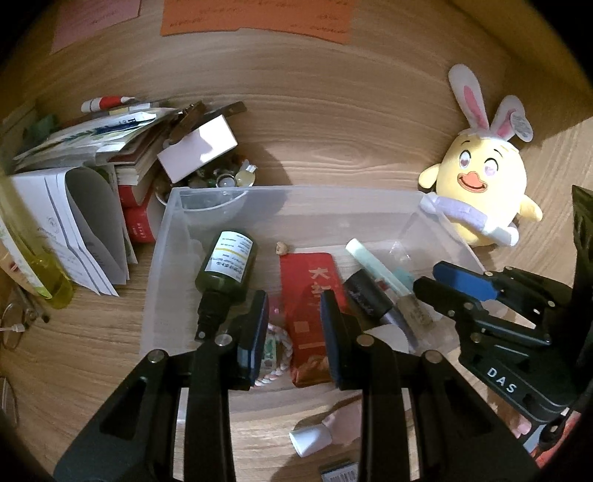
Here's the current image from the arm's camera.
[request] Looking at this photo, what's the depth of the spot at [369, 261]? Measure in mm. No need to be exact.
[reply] The spot at [369, 261] sits about 226 millimeters away.
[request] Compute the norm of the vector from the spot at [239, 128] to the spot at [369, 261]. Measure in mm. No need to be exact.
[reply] Roughly 212 millimeters in a straight line.
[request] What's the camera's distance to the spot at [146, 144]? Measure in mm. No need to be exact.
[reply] About 149 millimeters from the camera.
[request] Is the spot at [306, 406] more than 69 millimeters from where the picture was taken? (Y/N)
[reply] Y.
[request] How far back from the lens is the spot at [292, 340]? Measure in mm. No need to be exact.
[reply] It's 147 millimeters away.
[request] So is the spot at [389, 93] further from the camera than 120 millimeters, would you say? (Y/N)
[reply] Y.
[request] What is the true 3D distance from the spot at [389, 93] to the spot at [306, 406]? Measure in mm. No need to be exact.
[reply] Roughly 352 millimeters in a straight line.
